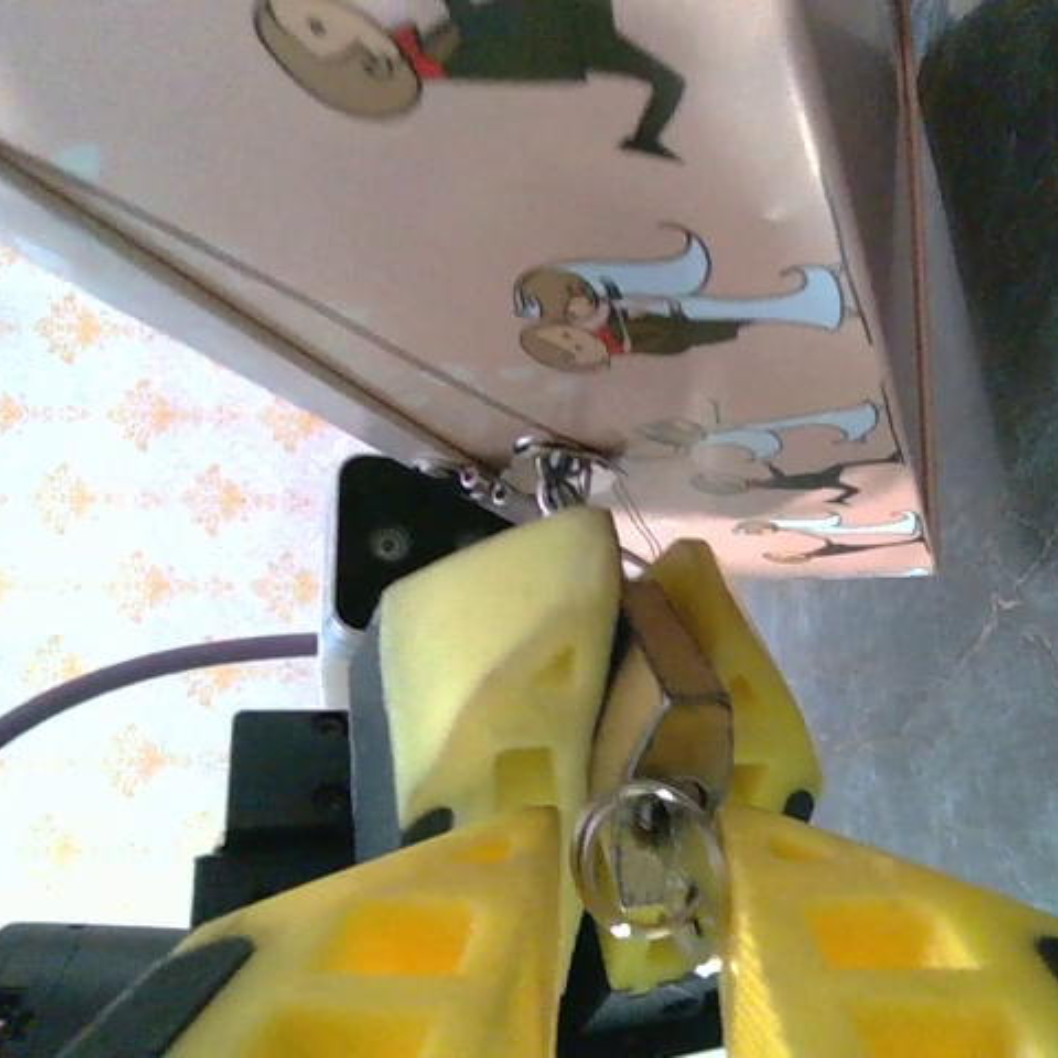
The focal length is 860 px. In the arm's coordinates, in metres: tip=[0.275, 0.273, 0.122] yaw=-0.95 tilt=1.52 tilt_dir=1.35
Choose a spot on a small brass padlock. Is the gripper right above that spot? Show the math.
Small brass padlock: pixel (677, 657)
Spot straight below the gripper: (640, 845)
Offset right in the picture ≈ 0.007 m
Offset up in the picture ≈ 0.020 m
Picture right, in the arm's axes = (cos(yaw), sin(yaw)) = (cos(-0.95), sin(-0.95)) = (0.582, -0.813)
Picture up, in the arm's axes = (-sin(yaw), cos(yaw)) = (0.813, 0.582)
Move = offset right * picture right + offset up * picture up = 0.007 * (0.582, -0.813) + 0.020 * (0.813, 0.582) = (0.020, 0.006) m
Goal = tip + move = (0.275, 0.273) + (0.020, 0.006) = (0.295, 0.279) m
Length of the move = sqrt(0.020^2 + 0.006^2) = 0.021 m
Lined up (within 0.02 m)? 0.021 >= 0.02, so no
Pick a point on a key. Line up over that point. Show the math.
Key: pixel (664, 849)
Spot straight below the gripper: (640, 845)
Offset right in the picture ≈ -0.006 m, after correcting for the viewing angle (in raw pixels, the point is right of the landing spot)
Offset up in the picture ≈ 0.000 m
Picture right, in the arm's axes = (cos(yaw), sin(yaw)) = (cos(-0.95), sin(-0.95)) = (0.582, -0.813)
Picture up, in the arm's axes = (-sin(yaw), cos(yaw)) = (0.813, 0.582)
Move = offset right * picture right + offset up * picture up = -0.006 * (0.582, -0.813) + 0.000 * (0.813, 0.582) = (-0.003, 0.005) m
Goal = tip + move = (0.275, 0.273) + (-0.003, 0.005) = (0.272, 0.278) m
Length of the move = sqrt((-0.003)^2 + 0.005^2) = 0.006 m
Lined up before moving (within 0.02 m)? 0.006 < 0.02, so yes
